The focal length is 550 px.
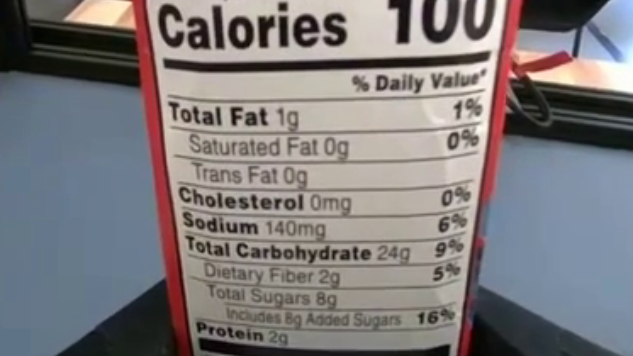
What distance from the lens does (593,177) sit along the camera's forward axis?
1.493ft

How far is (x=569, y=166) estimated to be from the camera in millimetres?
462

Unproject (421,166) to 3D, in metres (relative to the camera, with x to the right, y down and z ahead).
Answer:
(0.012, -0.001, 0.066)

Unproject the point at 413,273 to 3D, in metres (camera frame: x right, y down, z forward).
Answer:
(0.012, 0.012, 0.072)

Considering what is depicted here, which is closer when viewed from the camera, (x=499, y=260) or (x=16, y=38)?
(x=499, y=260)

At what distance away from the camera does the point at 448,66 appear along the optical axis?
0.062m

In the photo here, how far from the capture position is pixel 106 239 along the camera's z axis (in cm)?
32.7

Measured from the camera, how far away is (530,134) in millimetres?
490

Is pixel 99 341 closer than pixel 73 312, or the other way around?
pixel 99 341

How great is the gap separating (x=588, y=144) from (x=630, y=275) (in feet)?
0.517

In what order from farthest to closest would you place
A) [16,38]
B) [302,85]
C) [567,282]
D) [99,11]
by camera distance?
[99,11] > [16,38] > [567,282] > [302,85]

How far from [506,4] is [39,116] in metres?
0.431

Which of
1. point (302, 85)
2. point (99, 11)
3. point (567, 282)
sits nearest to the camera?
point (302, 85)

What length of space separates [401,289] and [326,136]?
2.3cm

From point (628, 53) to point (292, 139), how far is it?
3.225m

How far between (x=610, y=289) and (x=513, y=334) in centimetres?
32.4

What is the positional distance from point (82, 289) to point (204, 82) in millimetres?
270

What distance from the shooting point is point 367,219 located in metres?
0.069

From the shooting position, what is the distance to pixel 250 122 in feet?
0.212

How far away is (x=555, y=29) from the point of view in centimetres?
19.8

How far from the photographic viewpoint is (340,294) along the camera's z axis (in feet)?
0.238

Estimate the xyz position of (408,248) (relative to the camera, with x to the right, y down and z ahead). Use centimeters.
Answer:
(1.1, 0.9, 7.0)

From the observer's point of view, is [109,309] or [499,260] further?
[499,260]
